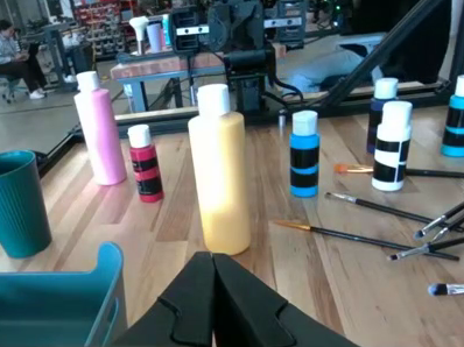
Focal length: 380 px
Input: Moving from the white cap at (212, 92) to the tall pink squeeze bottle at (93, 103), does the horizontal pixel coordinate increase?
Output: No
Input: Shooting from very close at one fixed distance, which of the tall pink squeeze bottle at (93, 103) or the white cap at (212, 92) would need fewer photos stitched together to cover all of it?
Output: The white cap
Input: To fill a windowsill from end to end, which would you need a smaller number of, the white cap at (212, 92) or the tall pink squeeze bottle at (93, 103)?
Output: The tall pink squeeze bottle
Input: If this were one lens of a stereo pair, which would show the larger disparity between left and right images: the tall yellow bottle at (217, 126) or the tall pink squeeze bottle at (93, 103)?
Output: The tall yellow bottle
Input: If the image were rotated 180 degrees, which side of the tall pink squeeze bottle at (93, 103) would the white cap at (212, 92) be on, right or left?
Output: Left
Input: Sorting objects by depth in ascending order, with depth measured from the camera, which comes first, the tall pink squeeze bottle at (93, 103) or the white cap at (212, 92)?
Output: The white cap
